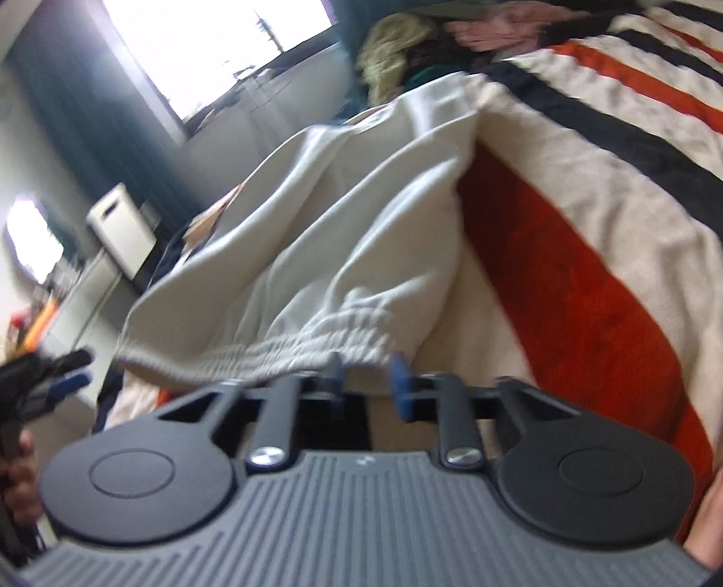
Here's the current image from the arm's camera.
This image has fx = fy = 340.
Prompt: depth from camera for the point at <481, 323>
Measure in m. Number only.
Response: 0.227

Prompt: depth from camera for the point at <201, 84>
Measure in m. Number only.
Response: 1.605

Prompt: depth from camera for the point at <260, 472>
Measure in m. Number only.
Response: 0.053

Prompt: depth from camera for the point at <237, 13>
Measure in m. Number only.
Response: 1.375

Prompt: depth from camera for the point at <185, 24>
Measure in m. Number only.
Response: 1.345

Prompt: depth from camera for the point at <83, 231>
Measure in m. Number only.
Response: 1.562

